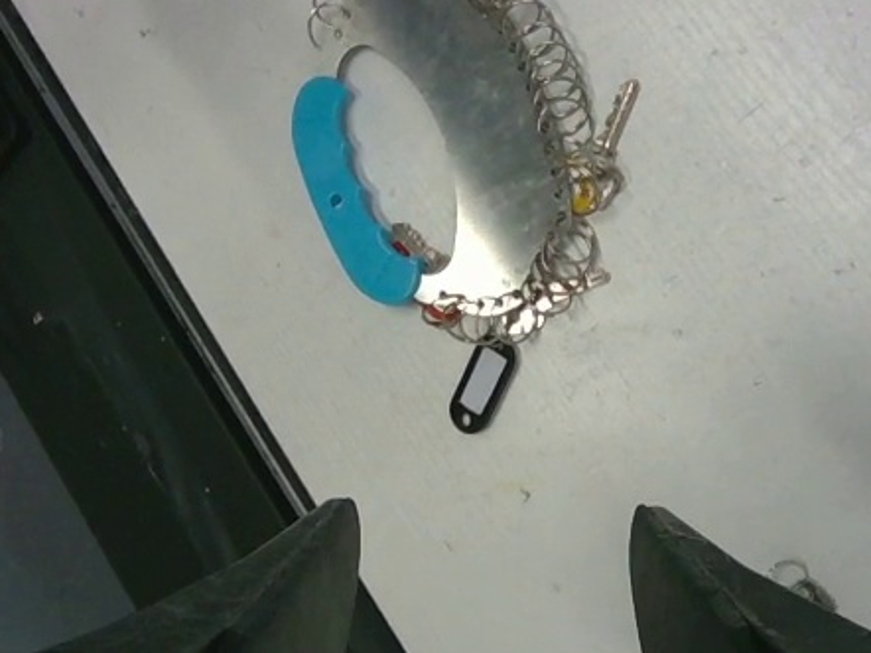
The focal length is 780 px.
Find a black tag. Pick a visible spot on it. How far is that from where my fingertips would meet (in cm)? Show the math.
Where the fingertips would meet: pixel (493, 523), depth ≈ 14.9 cm
Black tag: pixel (493, 367), depth ≈ 35.6 cm
Ahead = object depth − fingertip depth = 35.6 − 14.9 = 20.7 cm
Right of the fingertips ≈ -0.4 cm
Down from the fingertips ≈ -4.5 cm
Total distance = √(ahead² + right² + down²) = √(20.7² + (-0.4)² + (-4.5)²) = 21.2 cm
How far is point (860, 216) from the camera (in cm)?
29.0
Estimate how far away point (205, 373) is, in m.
0.43
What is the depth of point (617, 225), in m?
0.33
